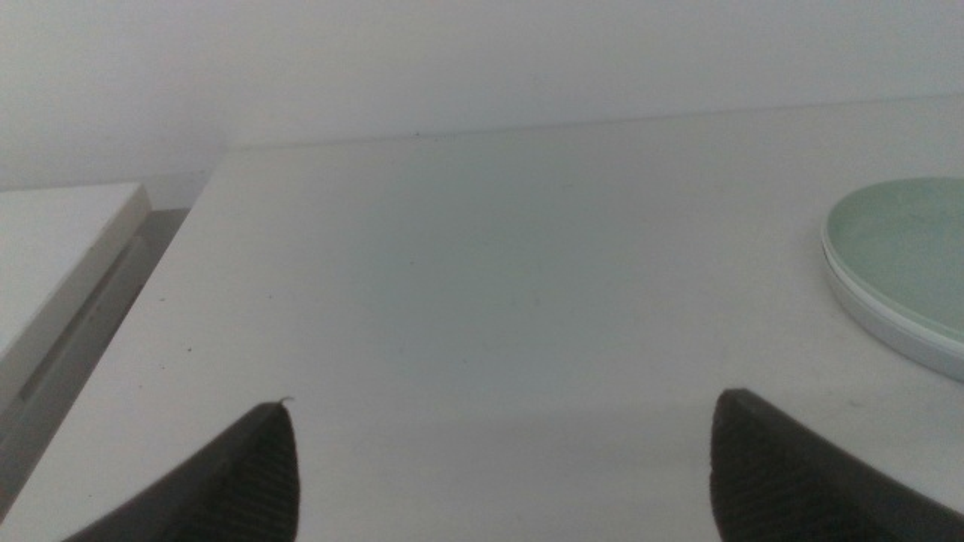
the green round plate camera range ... 0.398 m
